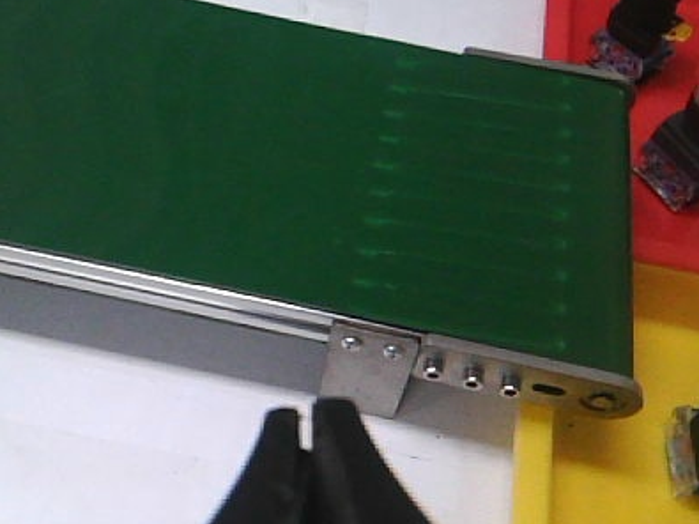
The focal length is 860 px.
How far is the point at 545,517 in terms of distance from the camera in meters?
0.329

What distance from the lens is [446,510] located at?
0.354 meters

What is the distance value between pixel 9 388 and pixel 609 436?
254mm

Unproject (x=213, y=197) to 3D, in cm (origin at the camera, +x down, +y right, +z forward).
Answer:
(-2.6, -5.4, 34.0)

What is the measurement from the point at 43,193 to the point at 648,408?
0.879 ft

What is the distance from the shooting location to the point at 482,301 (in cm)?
32.6

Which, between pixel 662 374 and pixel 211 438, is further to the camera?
pixel 662 374

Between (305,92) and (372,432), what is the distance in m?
0.148

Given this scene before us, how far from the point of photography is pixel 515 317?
323 millimetres

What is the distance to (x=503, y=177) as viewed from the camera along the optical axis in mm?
359

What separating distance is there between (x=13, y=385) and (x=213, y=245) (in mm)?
115

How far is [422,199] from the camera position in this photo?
13.76 inches

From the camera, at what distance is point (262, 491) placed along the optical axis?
0.296ft

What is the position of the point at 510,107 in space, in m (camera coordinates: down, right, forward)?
(-0.068, 0.070, 0.381)

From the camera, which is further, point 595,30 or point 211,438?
point 595,30

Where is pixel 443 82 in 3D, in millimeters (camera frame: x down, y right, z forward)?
(-80, 42, 386)

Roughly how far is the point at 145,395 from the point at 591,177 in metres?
0.208

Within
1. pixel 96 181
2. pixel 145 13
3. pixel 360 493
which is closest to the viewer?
pixel 360 493

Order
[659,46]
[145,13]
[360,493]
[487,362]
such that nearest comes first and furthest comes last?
[360,493] < [487,362] < [145,13] < [659,46]

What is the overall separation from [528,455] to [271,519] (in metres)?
0.271

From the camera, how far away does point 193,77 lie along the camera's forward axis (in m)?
0.373

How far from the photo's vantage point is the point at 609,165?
0.368 metres
